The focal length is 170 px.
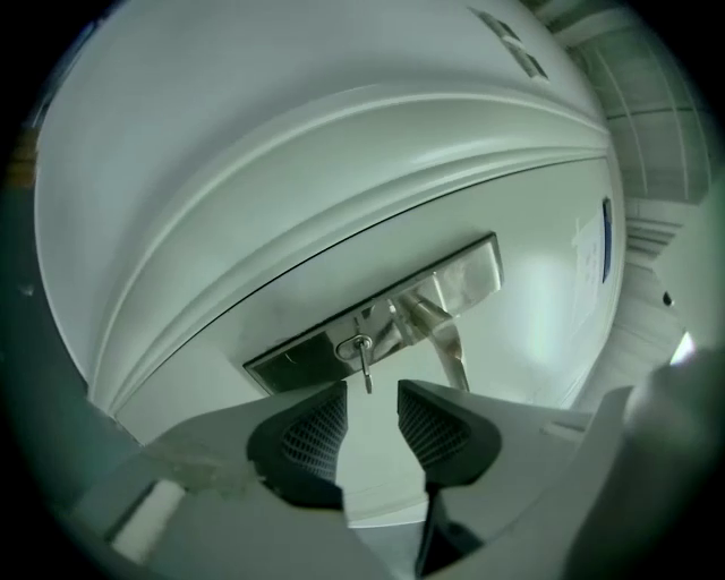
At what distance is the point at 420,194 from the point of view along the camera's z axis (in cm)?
14.4

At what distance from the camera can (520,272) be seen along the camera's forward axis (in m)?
0.198

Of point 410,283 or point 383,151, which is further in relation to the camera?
point 410,283

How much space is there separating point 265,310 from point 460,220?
0.216m

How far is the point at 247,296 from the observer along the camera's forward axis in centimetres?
14.0

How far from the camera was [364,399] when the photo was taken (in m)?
0.209

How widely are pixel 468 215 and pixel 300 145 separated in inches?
6.76

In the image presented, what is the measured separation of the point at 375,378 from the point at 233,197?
0.775 ft

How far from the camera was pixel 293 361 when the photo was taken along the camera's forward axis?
6.45 inches

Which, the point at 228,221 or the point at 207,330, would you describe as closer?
the point at 228,221

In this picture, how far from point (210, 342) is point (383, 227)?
218mm

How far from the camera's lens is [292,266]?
14.1 centimetres

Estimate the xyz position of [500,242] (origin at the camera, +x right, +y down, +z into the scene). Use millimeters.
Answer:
(168, -61, 177)

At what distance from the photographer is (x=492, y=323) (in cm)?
21.5

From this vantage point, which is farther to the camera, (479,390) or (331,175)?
(479,390)

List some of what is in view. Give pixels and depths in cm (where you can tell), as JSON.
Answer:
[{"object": "lever handle", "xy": [451, 350]}, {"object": "steel plate", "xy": [297, 355], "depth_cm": 16.2}, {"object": "small metal key", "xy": [363, 364]}]

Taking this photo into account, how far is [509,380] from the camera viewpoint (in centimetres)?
28.0

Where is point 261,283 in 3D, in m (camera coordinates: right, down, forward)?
(-0.092, -0.007, 0.138)
